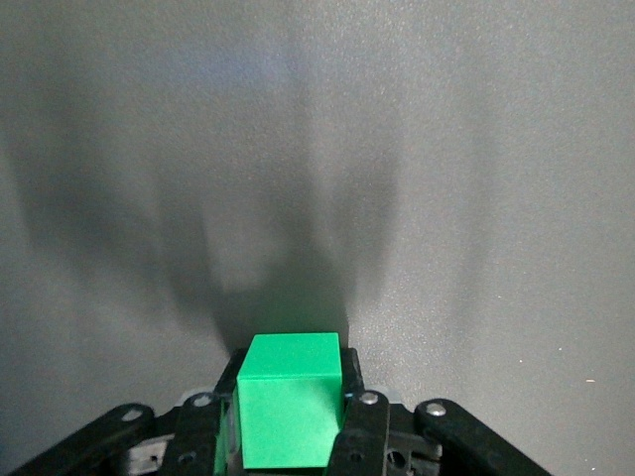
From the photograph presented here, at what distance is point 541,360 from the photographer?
0.17 meters

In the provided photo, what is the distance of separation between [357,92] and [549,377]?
0.15 m

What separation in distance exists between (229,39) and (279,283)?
0.09m

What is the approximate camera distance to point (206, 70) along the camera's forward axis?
0.438 ft

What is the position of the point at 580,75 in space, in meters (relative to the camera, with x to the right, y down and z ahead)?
(0.095, -0.061, 0.139)

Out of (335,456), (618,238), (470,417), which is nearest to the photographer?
(335,456)

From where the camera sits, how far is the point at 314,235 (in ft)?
0.50

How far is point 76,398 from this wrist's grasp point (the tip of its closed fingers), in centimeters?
9.8

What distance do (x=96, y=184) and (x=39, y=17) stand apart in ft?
0.18

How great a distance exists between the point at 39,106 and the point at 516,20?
0.17 meters

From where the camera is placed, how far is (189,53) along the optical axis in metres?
0.13

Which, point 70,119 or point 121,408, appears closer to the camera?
point 121,408

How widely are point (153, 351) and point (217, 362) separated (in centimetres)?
2.8

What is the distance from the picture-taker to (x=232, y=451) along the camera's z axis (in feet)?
0.41

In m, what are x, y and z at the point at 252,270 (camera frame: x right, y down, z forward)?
(-0.027, 0.011, 0.155)

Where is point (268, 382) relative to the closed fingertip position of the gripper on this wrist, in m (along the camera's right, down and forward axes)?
(-0.007, -0.015, -0.036)

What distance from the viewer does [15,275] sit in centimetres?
15.1

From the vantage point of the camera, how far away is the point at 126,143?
13.9 centimetres

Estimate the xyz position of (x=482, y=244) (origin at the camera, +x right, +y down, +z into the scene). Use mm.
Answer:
(66, 1, 157)

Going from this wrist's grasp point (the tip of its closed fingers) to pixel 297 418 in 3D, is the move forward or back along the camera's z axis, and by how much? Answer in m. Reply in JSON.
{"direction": "back", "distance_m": 0.033}

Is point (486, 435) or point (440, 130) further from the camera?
point (440, 130)

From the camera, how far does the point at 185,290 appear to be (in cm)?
15.7

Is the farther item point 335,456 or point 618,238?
point 618,238

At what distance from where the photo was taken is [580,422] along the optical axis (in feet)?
0.61

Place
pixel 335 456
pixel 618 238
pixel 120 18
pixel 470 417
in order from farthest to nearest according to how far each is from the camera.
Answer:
pixel 618 238
pixel 120 18
pixel 470 417
pixel 335 456

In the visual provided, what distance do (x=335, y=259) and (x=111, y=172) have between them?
0.298 feet

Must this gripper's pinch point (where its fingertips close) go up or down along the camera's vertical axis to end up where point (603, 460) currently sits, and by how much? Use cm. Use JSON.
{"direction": "down", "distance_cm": 4.8}
